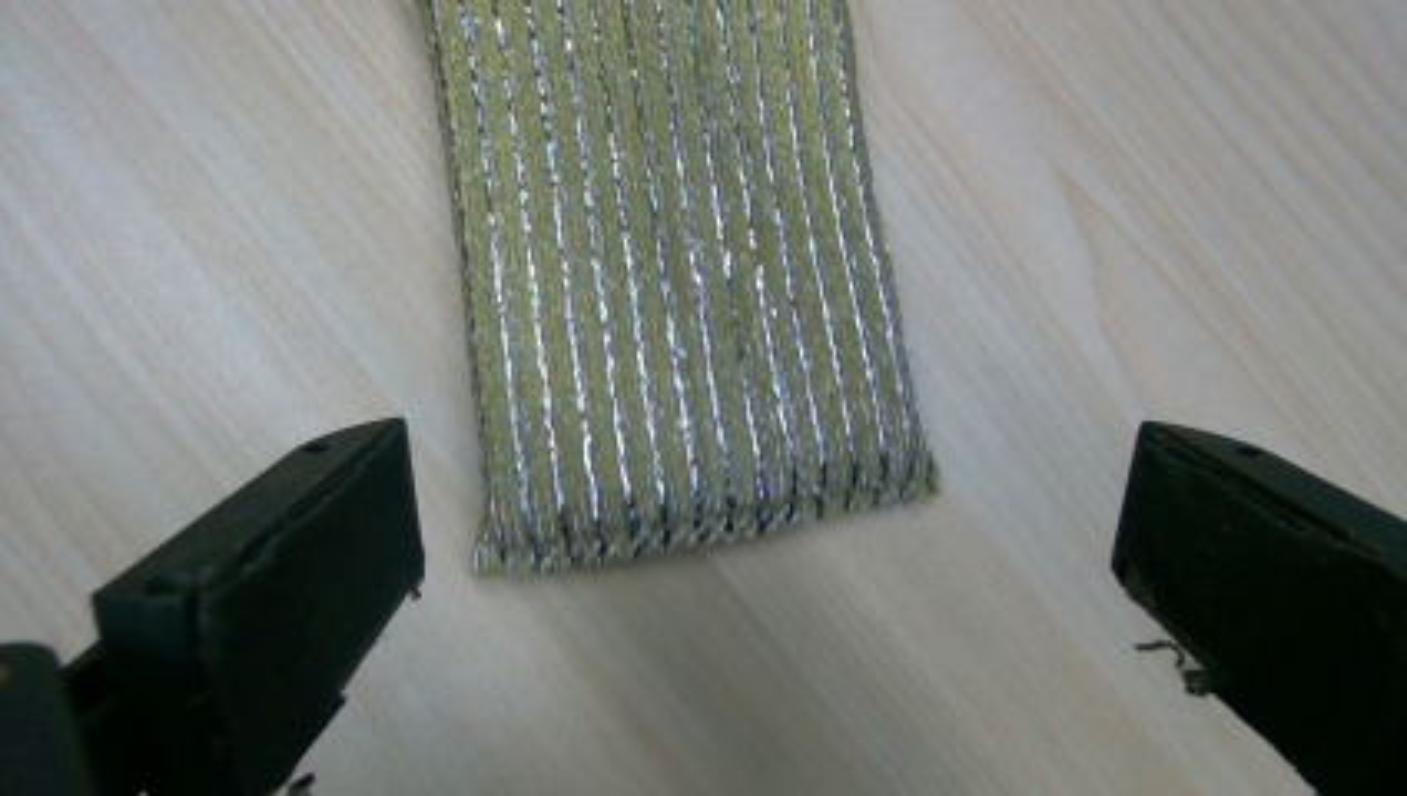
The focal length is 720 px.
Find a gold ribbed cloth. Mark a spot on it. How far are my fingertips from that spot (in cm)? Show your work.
Where the fingertips would meet: at (759, 439), depth ≈ 11.2 cm
Gold ribbed cloth: at (695, 393), depth ≈ 15.4 cm
Forward = object depth - fingertip depth = 15.4 - 11.2 = 4.2 cm
Right of the fingertips ≈ -1.0 cm
Down from the fingertips ≈ -0.7 cm
Straight-line distance = √(forward² + right² + down²) = √(4.2² + (-1.0)² + (-0.7)²) = 4.4 cm
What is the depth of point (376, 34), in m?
0.155
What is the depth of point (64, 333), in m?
0.141
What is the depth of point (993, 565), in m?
0.159
